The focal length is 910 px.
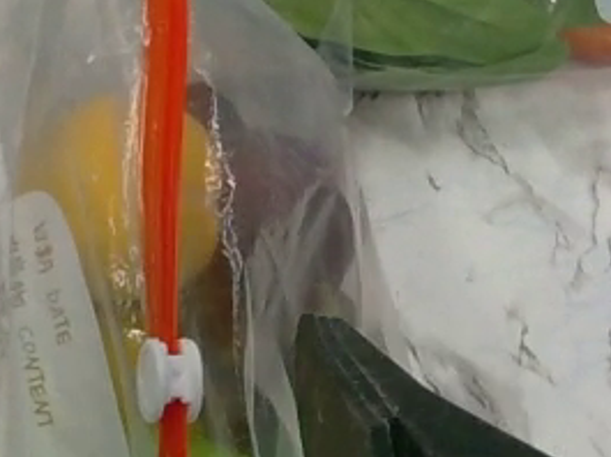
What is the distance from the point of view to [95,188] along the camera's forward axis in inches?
7.82

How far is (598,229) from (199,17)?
25.3 cm

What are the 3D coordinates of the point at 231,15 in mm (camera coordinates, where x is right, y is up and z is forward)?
(-18, 51, 217)

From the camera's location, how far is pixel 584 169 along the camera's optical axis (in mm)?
421

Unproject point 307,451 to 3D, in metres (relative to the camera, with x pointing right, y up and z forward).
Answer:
(0.000, -0.034, 0.139)

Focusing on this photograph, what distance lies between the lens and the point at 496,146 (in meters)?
0.424

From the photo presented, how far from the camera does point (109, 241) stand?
0.640 ft

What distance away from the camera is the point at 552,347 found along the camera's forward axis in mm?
385

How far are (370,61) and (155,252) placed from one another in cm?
22.5

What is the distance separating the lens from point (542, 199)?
0.414 m

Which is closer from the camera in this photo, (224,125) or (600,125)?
(224,125)

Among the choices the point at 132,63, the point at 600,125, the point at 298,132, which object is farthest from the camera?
the point at 600,125

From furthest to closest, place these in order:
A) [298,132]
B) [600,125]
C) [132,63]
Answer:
1. [600,125]
2. [298,132]
3. [132,63]

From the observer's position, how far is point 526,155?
16.64 inches

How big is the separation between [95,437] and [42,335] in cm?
2.7

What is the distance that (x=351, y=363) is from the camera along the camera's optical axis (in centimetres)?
11.9

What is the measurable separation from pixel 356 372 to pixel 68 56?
0.420ft

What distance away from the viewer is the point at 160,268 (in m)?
0.176

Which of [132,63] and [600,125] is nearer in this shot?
[132,63]

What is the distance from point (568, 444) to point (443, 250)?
92 mm

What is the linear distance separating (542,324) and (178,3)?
250 mm

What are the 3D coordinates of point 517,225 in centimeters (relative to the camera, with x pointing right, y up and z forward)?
(9.0, 0.2, 40.8)
